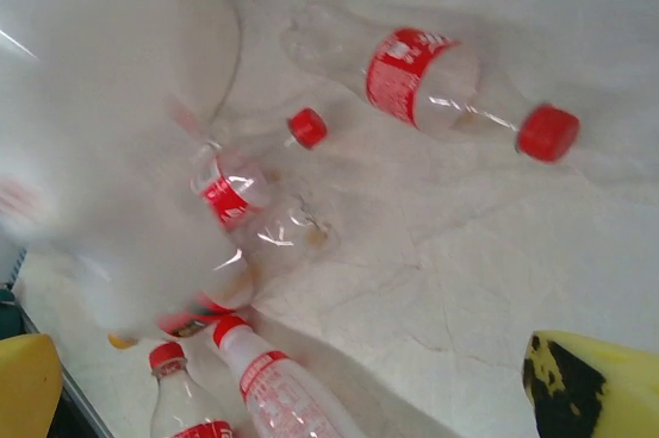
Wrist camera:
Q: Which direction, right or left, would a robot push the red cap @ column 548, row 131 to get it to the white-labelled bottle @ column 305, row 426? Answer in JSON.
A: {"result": "left"}
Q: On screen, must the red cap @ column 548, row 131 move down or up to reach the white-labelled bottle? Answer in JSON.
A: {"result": "down"}
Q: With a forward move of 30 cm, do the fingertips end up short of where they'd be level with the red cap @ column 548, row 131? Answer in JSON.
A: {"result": false}
